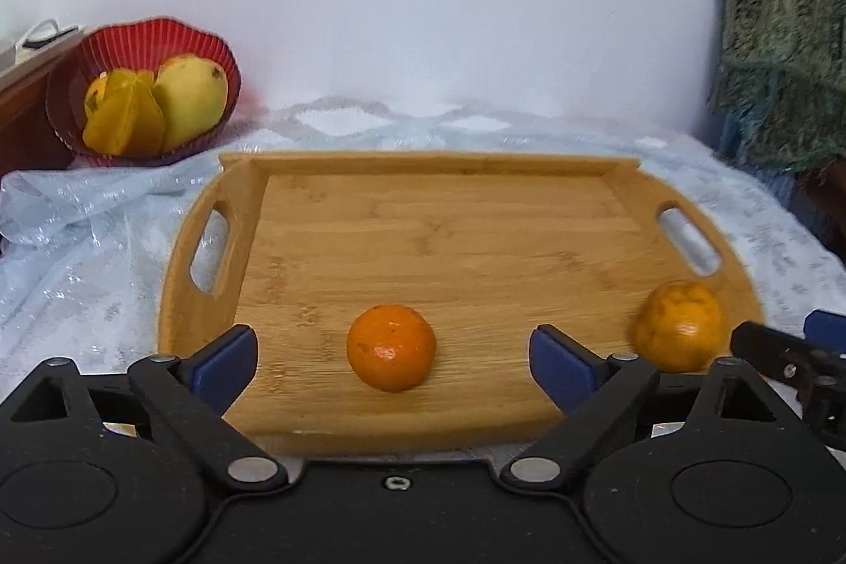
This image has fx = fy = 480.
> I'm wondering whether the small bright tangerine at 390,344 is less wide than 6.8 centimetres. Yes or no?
Yes
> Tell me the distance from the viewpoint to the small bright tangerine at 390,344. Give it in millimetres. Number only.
208
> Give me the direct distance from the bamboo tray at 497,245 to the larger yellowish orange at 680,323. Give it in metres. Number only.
0.145
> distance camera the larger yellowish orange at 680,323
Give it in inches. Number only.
8.4
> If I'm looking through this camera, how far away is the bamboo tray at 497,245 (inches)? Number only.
13.0
